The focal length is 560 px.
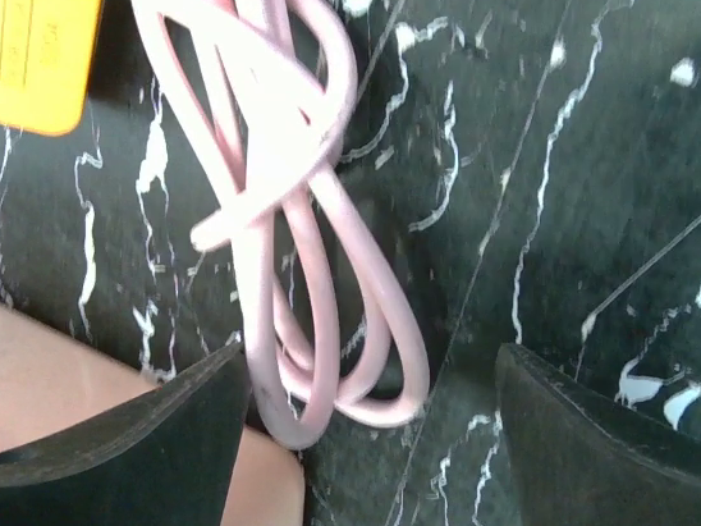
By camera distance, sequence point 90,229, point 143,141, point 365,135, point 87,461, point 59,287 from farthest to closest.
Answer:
point 59,287 → point 90,229 → point 143,141 → point 365,135 → point 87,461

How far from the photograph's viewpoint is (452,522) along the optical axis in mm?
175

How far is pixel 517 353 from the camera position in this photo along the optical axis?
0.132 metres

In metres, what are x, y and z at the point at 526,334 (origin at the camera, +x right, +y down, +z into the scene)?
(0.047, 0.019, 0.147)

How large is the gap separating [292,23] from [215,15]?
30 mm

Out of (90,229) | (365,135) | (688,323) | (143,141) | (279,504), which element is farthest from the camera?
(90,229)

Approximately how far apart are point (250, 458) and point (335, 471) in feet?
0.101

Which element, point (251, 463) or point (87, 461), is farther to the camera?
point (251, 463)

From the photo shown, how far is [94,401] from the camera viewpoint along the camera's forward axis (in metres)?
0.223

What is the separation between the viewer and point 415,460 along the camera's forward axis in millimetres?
177

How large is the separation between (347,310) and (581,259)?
73 mm

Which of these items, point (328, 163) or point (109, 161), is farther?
point (109, 161)

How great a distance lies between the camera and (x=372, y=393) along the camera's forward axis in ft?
0.581

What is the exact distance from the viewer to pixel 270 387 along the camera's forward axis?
0.476 ft

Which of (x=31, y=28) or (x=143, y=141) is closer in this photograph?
(x=31, y=28)

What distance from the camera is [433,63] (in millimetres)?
143

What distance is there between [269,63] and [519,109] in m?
0.061

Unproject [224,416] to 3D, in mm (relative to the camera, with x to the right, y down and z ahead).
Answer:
(-29, 35, 128)

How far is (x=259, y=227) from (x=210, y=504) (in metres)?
0.065

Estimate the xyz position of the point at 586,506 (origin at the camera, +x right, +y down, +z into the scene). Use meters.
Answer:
(0.037, 0.039, 0.084)

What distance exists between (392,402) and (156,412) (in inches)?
3.28

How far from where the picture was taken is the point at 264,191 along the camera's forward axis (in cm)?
13.7

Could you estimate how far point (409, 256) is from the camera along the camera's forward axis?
0.524 feet
